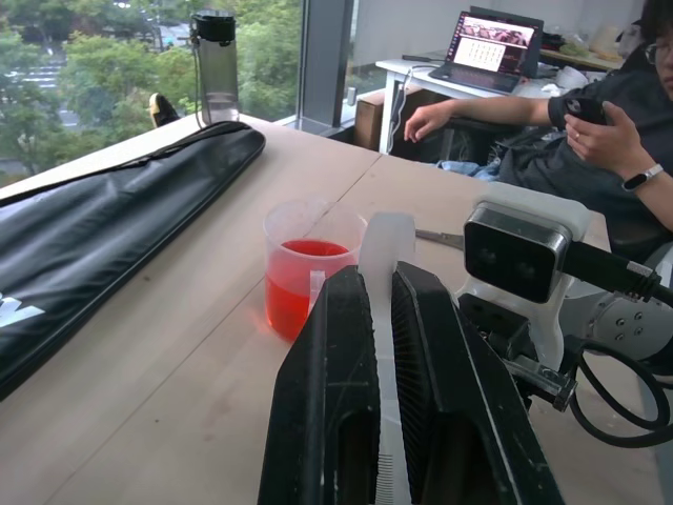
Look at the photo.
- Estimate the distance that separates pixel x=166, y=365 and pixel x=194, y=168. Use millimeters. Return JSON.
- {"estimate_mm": 286}
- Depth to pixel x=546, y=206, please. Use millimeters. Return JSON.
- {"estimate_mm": 186}
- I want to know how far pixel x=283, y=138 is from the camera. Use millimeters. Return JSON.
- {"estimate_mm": 700}
